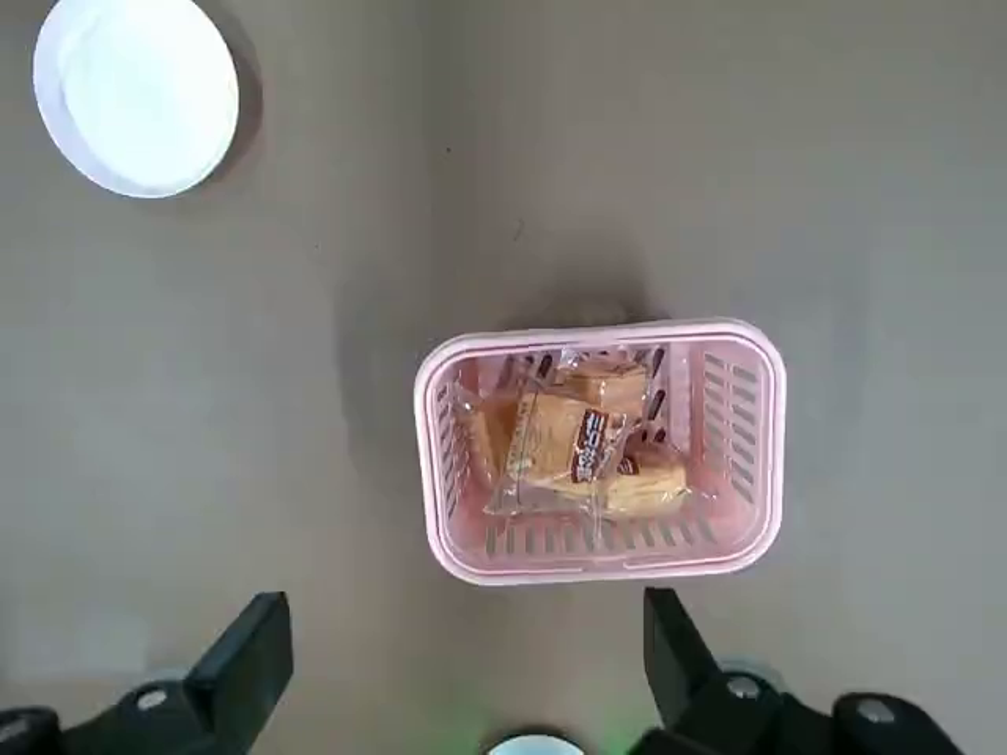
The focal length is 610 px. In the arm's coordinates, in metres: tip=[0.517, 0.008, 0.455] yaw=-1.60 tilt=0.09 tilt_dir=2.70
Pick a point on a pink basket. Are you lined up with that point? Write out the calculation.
Pink basket: pixel (718, 373)
Where the gripper would land: (513, 347)
Offset right in the picture ~ 0.180 m
Offset up in the picture ~ -0.016 m
Picture right, in the arm's axes = (cos(yaw), sin(yaw)) = (cos(-1.60), sin(-1.60)) = (-0.029, -1.000)
Picture up, in the arm's axes = (-sin(yaw), cos(yaw)) = (1.000, -0.029)
Move = offset right * picture right + offset up * picture up = 0.180 * (-0.029, -1.000) + (-0.016) * (1.000, -0.029) = (-0.021, -0.180) m
Goal = tip + move = (0.517, 0.008) + (-0.021, -0.180) = (0.496, -0.172) m
Length of the move = sqrt((-0.021)**2 + (-0.180)**2) = 0.181 m
Lined up (within 0.02 m)? 0.181 >= 0.02, so no
